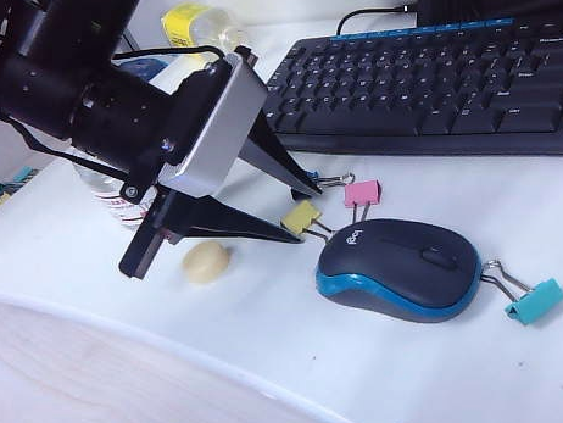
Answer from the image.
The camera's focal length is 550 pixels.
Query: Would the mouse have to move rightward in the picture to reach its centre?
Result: No.
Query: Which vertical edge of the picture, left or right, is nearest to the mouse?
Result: Right.
